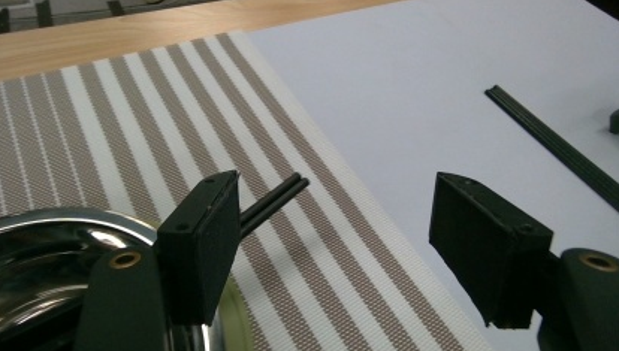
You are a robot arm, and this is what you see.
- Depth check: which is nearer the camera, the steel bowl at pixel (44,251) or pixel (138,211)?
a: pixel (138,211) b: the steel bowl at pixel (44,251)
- b: the steel bowl at pixel (44,251)
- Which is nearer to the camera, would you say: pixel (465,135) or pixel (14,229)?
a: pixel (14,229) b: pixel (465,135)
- a: pixel (14,229)
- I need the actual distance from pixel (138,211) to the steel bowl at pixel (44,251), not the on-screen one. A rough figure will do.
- 6 cm
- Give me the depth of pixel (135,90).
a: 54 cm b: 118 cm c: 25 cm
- c: 25 cm
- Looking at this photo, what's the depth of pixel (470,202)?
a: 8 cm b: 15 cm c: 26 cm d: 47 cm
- a: 8 cm
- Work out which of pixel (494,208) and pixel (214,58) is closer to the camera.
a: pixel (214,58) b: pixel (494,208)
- b: pixel (494,208)
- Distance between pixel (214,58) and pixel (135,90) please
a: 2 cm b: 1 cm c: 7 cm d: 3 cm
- c: 7 cm
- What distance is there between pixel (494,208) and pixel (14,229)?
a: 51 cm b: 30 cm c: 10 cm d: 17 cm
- d: 17 cm
